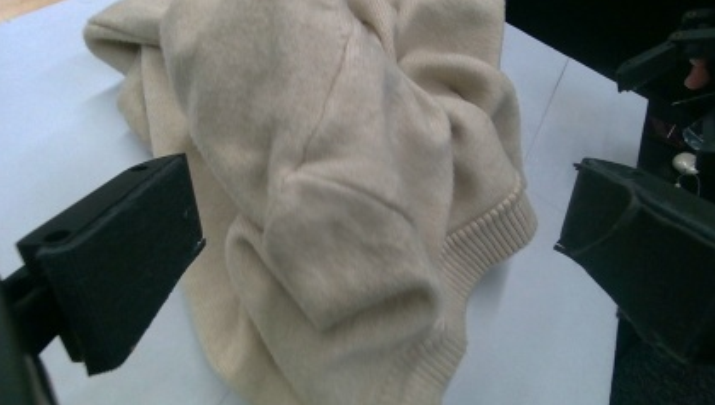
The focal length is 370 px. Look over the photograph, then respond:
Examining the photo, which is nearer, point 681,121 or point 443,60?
point 443,60

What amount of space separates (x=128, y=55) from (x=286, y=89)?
0.18m

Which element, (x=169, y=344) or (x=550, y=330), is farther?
(x=550, y=330)

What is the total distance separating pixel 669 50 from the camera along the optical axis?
0.28 m

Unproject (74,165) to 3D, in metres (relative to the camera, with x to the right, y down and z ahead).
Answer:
(-0.180, -0.023, 0.230)

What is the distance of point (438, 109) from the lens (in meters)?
0.18

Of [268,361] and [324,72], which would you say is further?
[268,361]

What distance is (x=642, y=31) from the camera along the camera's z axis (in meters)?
0.85

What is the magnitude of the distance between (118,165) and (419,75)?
200 mm

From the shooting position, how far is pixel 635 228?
6.9cm

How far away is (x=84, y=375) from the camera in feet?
0.57

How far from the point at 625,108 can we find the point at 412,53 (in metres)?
0.34

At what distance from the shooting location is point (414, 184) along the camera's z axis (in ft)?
0.56

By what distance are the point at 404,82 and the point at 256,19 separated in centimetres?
6.5

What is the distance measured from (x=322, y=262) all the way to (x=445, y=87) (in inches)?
5.42

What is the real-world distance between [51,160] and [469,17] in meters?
0.27

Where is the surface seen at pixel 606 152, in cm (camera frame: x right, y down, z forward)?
(25.4, -5.1, 37.5)

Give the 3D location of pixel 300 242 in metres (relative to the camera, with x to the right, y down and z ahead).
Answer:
(-0.020, 0.014, 0.131)

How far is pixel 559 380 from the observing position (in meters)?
0.23

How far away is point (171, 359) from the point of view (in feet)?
0.61

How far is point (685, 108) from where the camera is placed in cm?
91.5

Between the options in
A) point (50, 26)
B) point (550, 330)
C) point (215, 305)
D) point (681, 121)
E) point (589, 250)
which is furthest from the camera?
point (681, 121)

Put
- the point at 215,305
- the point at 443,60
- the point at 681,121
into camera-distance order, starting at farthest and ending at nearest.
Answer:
the point at 681,121 → the point at 443,60 → the point at 215,305
